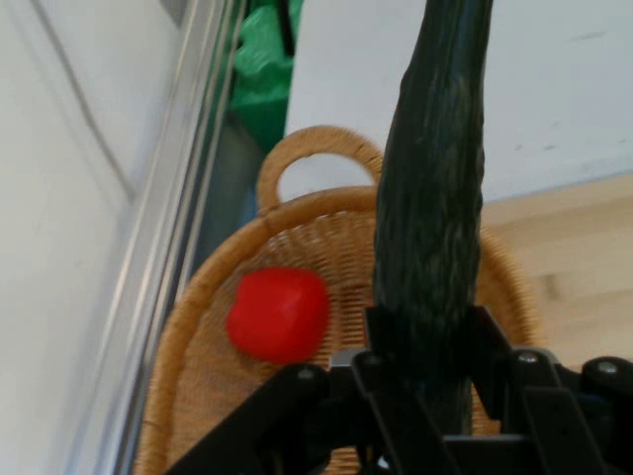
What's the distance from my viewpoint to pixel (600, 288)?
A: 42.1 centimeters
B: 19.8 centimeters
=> A
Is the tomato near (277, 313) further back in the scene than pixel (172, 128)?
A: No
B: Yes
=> A
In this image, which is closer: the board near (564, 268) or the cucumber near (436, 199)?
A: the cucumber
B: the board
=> A
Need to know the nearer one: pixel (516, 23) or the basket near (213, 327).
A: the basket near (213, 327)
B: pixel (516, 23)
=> A
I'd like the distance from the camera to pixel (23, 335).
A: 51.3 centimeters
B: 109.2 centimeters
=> A
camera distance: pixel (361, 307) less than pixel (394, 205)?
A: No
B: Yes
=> A
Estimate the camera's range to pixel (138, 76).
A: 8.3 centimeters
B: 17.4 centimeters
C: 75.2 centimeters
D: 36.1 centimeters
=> C
